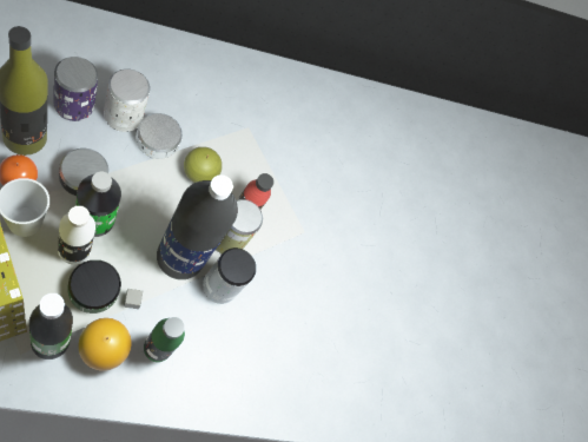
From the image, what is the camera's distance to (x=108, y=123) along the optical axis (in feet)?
3.91

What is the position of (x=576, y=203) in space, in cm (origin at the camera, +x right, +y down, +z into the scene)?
(65.8, -4.3, 153.6)

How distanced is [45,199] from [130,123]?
0.753 ft

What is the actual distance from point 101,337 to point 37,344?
9.6 cm

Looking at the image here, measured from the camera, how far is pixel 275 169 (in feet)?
4.24

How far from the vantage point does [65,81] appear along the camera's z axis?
1085mm

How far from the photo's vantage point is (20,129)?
104.2 centimetres

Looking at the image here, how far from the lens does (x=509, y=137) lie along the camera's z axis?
154.4 centimetres

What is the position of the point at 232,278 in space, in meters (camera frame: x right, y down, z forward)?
(-0.100, 0.093, 1.046)

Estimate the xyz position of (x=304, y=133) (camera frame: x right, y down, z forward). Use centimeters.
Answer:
(2.2, -18.4, 134.9)

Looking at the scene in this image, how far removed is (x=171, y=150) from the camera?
1194 millimetres

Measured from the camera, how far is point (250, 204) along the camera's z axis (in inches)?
43.54

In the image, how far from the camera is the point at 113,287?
1062 millimetres

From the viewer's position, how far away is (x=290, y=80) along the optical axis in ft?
4.55

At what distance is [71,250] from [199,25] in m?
0.64
